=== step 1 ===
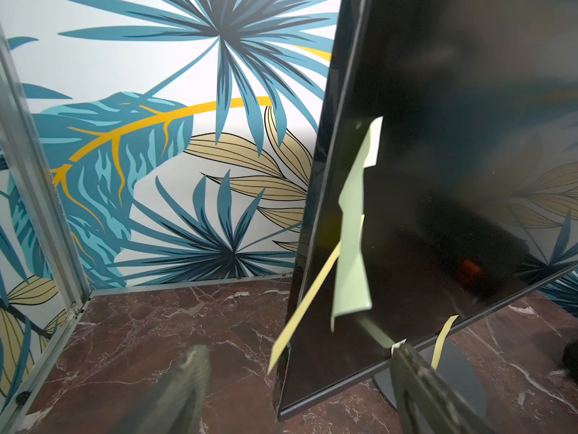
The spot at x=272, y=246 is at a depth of 60.2 centimetres.
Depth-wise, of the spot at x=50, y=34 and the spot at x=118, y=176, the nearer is the spot at x=50, y=34.
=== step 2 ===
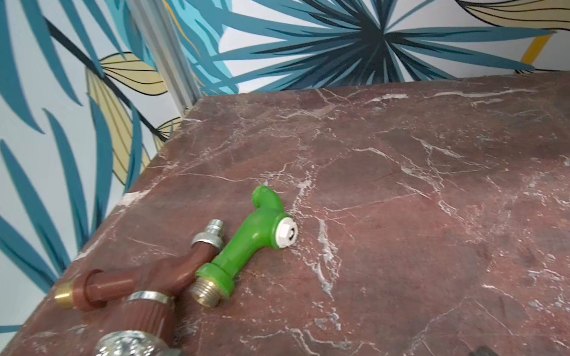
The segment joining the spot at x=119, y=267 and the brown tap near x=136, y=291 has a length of 6.5 centimetres.
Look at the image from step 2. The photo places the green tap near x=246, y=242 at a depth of 22.5 centimetres.
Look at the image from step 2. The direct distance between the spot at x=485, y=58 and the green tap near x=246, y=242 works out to 40.4 centimetres.
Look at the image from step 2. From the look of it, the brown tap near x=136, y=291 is 20.9 centimetres from the camera.
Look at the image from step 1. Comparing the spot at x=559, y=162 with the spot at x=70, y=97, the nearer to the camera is the spot at x=559, y=162.
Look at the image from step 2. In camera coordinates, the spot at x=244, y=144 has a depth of 36.1 centimetres.
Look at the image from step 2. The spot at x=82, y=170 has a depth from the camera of 36.3 centimetres.
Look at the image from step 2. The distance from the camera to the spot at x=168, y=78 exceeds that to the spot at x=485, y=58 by 10.5 centimetres.
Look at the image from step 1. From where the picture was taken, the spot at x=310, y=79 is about 46.0 centimetres away.
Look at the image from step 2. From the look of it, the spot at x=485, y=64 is 38.8 centimetres from the camera.
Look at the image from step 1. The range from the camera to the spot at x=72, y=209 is 46.5 centimetres.
